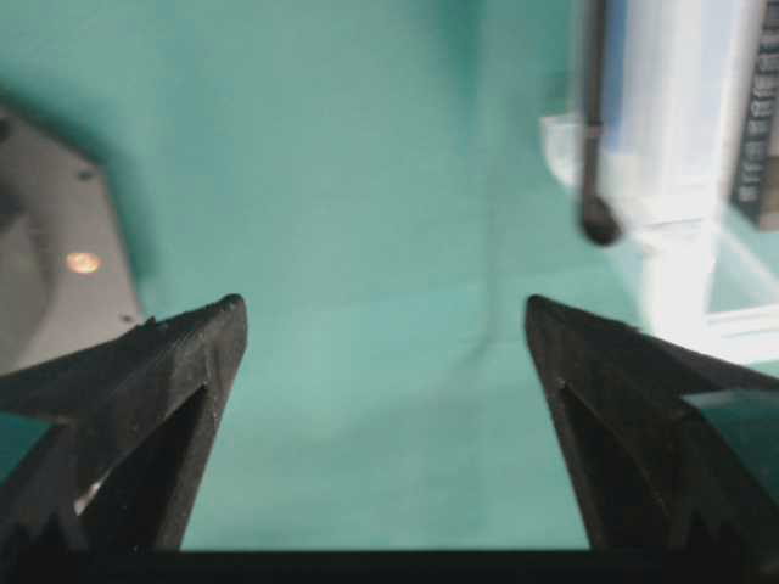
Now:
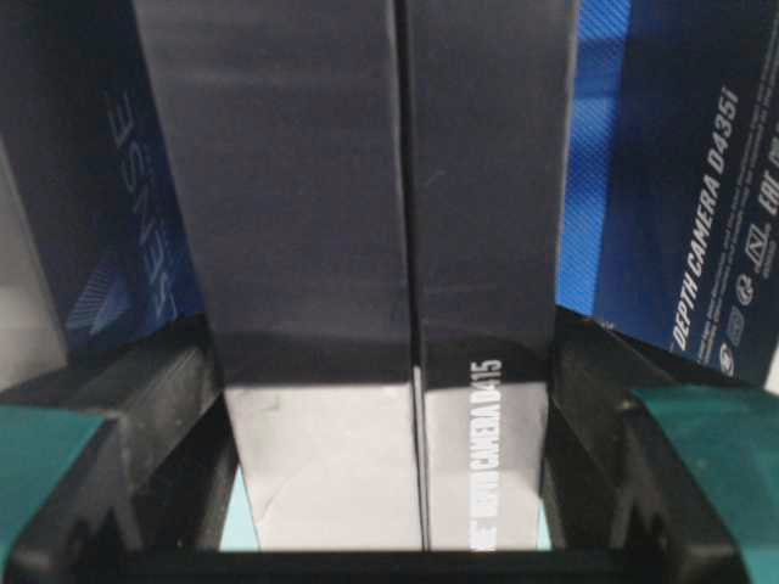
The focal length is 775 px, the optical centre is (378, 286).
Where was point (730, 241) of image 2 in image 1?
out of view
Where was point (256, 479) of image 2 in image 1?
out of view
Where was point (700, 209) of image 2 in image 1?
out of view
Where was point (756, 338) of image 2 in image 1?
out of view
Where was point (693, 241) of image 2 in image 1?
out of view
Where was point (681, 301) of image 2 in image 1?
out of view
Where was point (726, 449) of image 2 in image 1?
on the gripper
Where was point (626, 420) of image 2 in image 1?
on the gripper
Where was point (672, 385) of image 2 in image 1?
on the gripper
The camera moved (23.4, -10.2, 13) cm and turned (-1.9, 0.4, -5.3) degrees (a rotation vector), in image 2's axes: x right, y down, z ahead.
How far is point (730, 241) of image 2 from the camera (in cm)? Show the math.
In image 1: out of view, so can't triangulate
Depth by eye ≈ 13.1 cm
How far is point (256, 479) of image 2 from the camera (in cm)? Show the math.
In image 1: out of view, so can't triangulate
Depth by eye ≈ 13.7 cm
